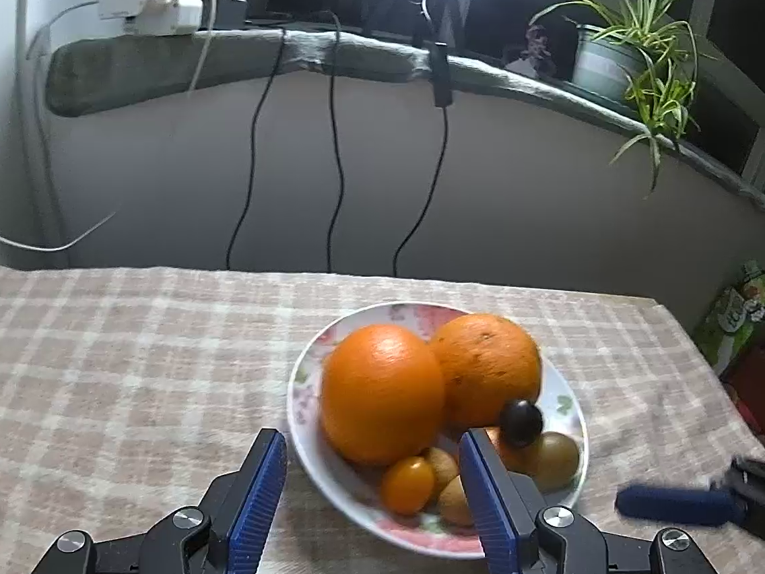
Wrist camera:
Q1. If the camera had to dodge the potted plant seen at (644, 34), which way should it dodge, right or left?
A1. left

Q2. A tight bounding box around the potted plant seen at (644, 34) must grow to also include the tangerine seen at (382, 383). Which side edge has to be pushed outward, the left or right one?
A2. left

